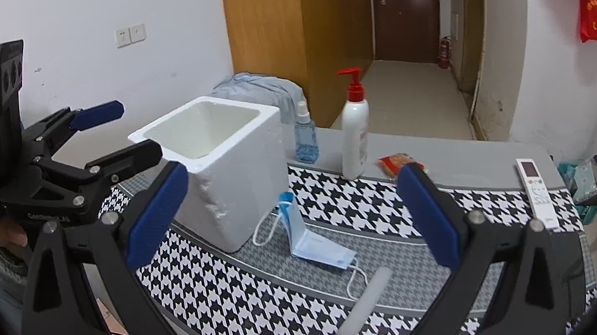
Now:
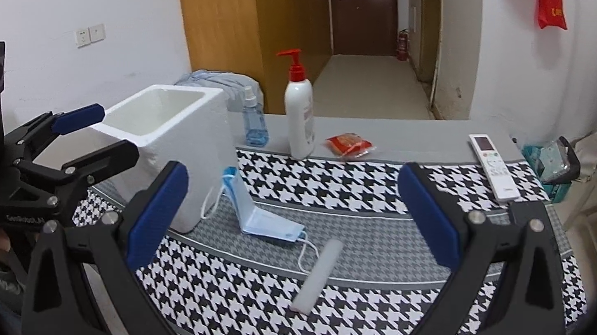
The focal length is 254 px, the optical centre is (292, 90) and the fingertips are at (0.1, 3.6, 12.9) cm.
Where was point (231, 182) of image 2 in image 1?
[288, 210]
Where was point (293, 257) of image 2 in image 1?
[342, 283]
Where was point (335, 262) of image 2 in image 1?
[383, 289]
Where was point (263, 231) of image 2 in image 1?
[313, 255]
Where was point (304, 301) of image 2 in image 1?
[350, 327]
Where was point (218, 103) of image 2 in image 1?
[274, 123]
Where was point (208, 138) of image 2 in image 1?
[262, 159]
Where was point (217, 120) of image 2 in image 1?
[273, 141]
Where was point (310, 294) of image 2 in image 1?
[356, 321]
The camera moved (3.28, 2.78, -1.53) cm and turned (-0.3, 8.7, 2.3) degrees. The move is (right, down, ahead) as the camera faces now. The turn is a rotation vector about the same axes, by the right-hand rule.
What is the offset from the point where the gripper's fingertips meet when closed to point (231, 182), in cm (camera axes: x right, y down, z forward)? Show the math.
Match in image 1: (288, 210)
Lens distortion: too large to triangulate
Depth by eye ≈ 28.1 cm
Right of the camera ≈ -7.2 cm
Down from the camera ≈ 11.0 cm
From the fingertips = (right, down, depth) - fingertips = (-7.2, 11.0, 28.1) - (0.1, 3.6, 12.9) = (-7.3, 7.4, 15.2) cm
Would the fingertips close on that exact spot? no
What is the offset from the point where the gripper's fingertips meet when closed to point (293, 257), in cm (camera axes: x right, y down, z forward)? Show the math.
Match in image 1: (342, 283)
Lens distortion: too large to triangulate
Depth by eye ≈ 26.5 cm
Right of the camera ≈ 0.1 cm
Down from the camera ≈ 20.8 cm
From the fingertips = (right, down, depth) - fingertips = (0.1, 20.8, 26.5) - (0.1, 3.6, 12.9) = (0.0, 17.2, 13.6) cm
Would the fingertips close on that exact spot? no
